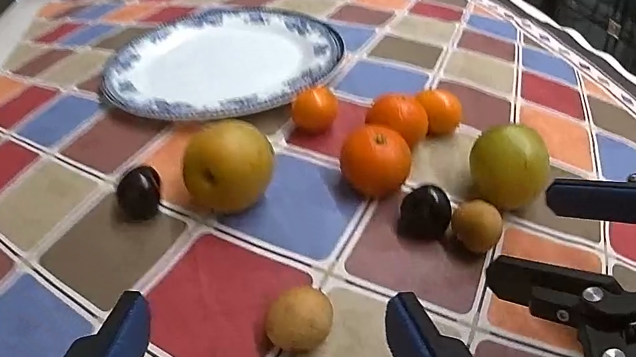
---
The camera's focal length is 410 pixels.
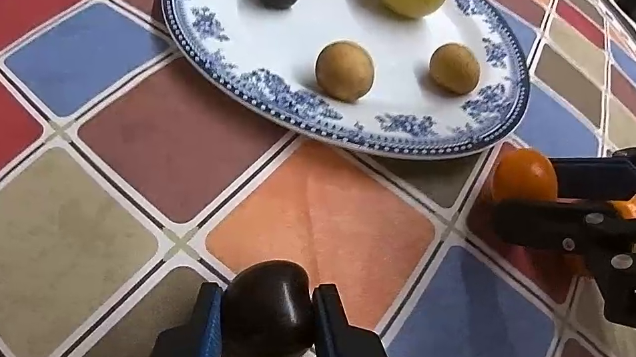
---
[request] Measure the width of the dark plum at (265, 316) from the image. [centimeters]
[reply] 2.5 centimetres
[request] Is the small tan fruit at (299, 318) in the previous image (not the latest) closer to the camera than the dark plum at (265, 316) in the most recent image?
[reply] no
